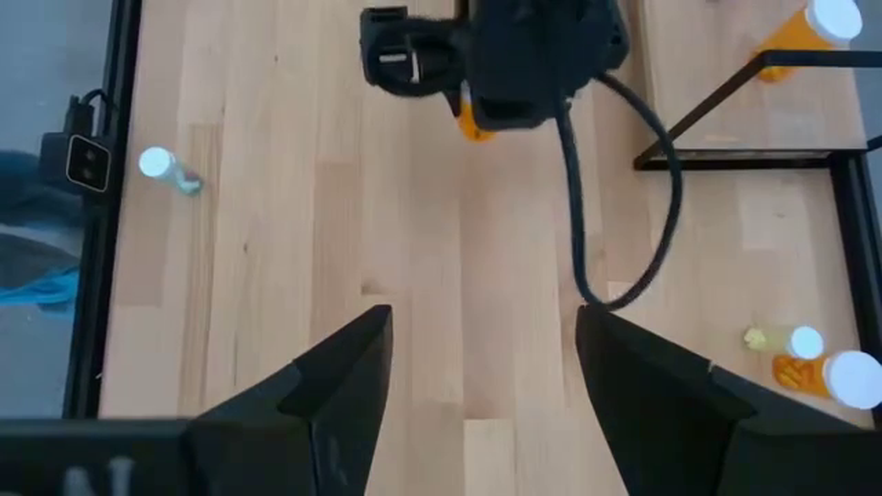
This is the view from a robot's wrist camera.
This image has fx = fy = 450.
Suppose the fingertips of the gripper sit at the origin. Along the camera axes, x right, y down, z forward, where is the bottle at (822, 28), in millimetres? (294, -191, 242)
